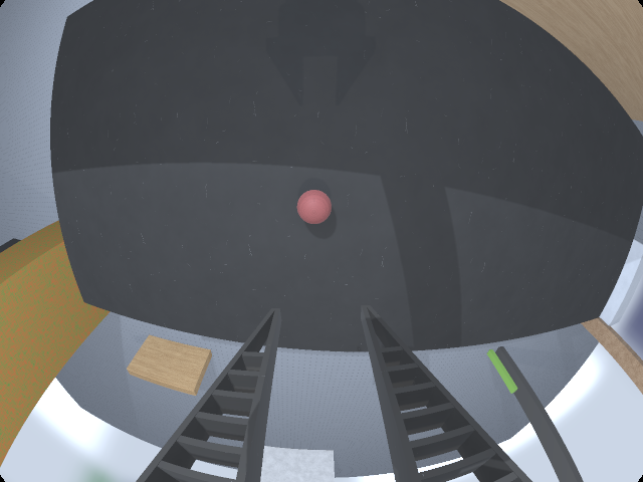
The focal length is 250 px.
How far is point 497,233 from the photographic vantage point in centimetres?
34.6

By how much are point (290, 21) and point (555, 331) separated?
9.270 feet

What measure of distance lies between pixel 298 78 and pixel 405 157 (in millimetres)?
171

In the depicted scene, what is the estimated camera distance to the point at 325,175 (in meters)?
0.311

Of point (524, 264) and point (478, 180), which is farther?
point (524, 264)

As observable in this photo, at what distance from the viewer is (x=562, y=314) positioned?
0.446 metres

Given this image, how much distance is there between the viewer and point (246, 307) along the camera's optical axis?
0.392 m

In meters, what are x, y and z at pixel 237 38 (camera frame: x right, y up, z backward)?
(-0.110, 0.264, -0.234)

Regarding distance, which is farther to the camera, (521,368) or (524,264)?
(521,368)

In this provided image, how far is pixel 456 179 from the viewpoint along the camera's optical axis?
312 mm

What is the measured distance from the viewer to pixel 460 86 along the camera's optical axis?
25.9cm

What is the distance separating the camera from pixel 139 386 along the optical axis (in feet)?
5.461

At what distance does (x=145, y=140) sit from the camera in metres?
0.280

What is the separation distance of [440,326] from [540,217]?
0.947ft

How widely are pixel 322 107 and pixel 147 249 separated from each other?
13.96 inches

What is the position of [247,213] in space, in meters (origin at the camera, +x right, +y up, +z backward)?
(-0.102, 0.038, -0.329)

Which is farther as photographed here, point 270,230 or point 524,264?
point 524,264
